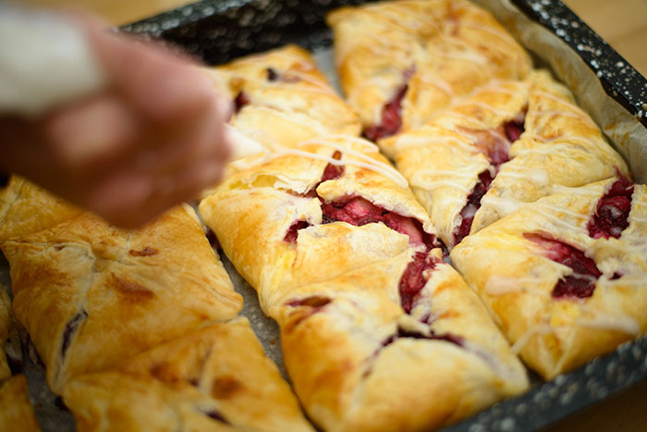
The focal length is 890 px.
**Estimate depth: the golden brown pastry @ column 500, row 153. Roughly is fine. Use a full sentence.**
As far as I can tell, the golden brown pastry @ column 500, row 153 is 438 millimetres from the camera.

**the surface at column 505, row 216 further from lens than the surface at column 300, row 69**
no

**How far into the scene is the surface at column 644, row 30, counting from the camera? Roughly is fine. Use a full sentence.**
Looking through the camera, the surface at column 644, row 30 is about 532 millimetres away.

**Could you estimate how far the surface at column 220, row 30 is from the camera? Roughly is fine. Use a full sentence.**
The surface at column 220, row 30 is at a depth of 504 millimetres.

**Kindly provide the distance between the surface at column 644, row 30 and the surface at column 220, row 30. Roughly is fine. Use a full sentence.**
The 3D distance between the surface at column 644, row 30 and the surface at column 220, row 30 comes to 252 millimetres.

